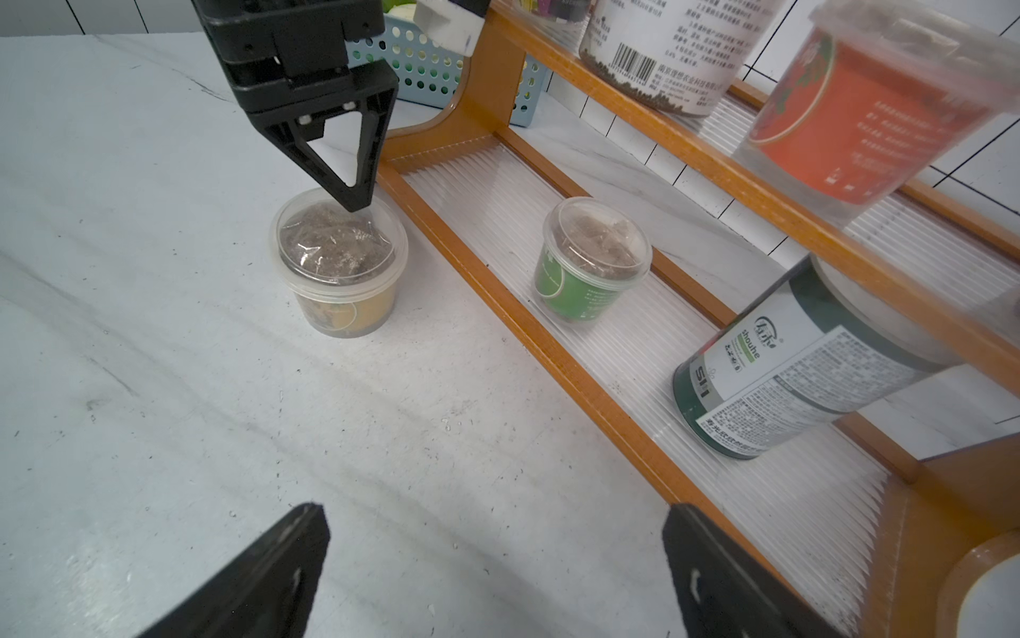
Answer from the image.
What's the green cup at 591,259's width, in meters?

0.086 m or so.

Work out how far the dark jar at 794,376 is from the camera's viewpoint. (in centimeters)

Roughly 19.1 cm from the viewpoint.

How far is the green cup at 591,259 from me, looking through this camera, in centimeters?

Estimated at 23.7 cm.

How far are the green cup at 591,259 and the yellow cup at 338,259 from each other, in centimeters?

approx 15.8 cm

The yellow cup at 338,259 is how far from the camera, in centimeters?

Around 21.2 cm.

